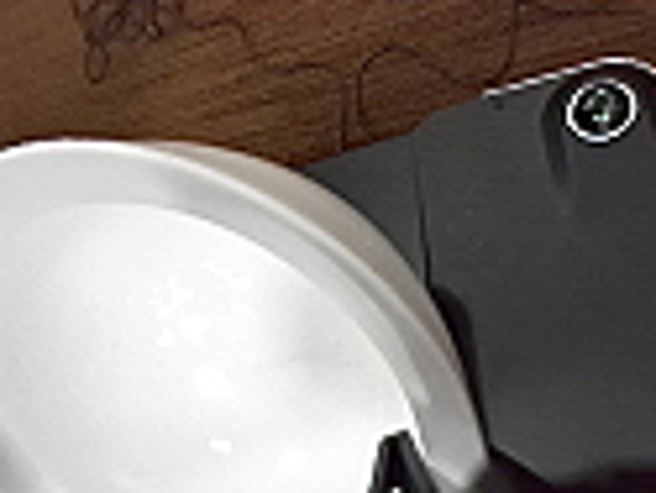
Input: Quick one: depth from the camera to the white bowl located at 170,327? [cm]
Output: 16.6 cm
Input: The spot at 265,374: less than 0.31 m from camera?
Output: Yep
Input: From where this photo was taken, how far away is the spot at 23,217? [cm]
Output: 14.5 cm
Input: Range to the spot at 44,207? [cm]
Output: 14.1 cm
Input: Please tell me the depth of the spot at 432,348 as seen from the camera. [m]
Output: 0.120 m
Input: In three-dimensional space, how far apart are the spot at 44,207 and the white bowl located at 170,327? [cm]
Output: 5.4 cm
